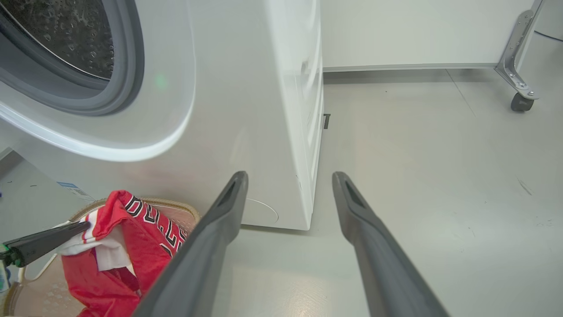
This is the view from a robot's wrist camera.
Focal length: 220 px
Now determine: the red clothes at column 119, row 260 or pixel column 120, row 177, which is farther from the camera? pixel column 120, row 177
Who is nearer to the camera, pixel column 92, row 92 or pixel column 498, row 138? pixel column 92, row 92
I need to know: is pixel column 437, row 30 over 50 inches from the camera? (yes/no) no
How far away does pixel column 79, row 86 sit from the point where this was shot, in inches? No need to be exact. 12 inches
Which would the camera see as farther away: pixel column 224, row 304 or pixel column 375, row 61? pixel column 375, row 61
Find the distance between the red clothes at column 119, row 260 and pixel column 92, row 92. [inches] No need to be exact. 9 inches
